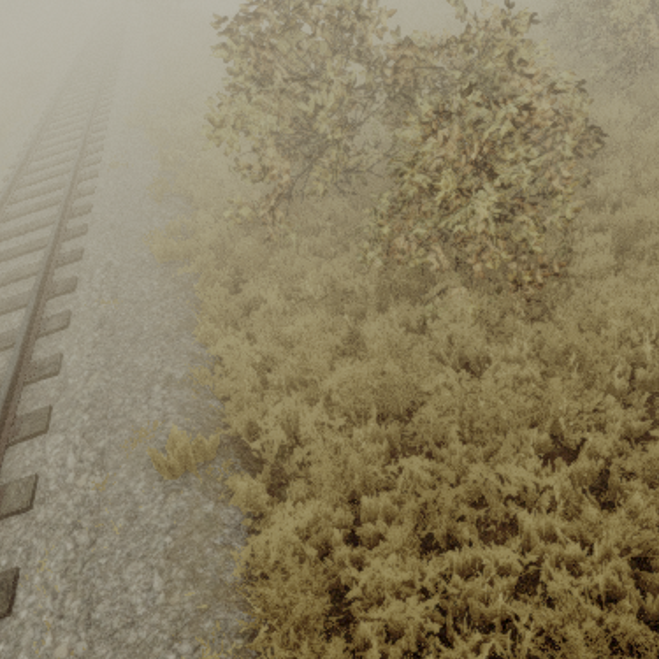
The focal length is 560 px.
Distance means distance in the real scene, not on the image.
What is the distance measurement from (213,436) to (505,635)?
299 centimetres

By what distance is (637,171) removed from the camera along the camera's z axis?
8169 millimetres

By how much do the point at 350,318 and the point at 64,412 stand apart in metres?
3.47

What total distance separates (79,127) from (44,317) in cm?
1066

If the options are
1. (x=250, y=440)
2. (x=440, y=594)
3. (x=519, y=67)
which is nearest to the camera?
(x=440, y=594)

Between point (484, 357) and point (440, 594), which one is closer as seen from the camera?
point (440, 594)

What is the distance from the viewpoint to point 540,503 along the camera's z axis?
4.55 m

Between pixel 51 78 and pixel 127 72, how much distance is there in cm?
685

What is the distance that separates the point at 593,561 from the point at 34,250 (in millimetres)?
9823

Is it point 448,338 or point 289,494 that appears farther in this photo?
point 448,338

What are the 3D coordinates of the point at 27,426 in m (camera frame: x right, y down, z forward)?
(-3.22, 1.05, 6.05)

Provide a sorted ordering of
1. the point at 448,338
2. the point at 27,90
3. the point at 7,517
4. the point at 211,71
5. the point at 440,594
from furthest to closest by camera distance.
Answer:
the point at 27,90 > the point at 211,71 > the point at 448,338 > the point at 7,517 > the point at 440,594

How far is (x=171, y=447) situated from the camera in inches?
209

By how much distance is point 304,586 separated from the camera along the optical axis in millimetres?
4219

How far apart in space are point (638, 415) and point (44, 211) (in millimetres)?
11269

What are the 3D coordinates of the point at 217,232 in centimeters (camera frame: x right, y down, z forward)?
(-179, -153, 918)

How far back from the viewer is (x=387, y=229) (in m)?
6.90

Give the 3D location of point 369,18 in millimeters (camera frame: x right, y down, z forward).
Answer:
(507, -3785, 7086)

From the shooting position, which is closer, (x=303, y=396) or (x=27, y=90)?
(x=303, y=396)

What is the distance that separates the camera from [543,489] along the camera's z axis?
15.6 ft

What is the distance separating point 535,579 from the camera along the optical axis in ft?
13.9

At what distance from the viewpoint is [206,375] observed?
21.2ft

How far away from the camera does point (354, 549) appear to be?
4423mm
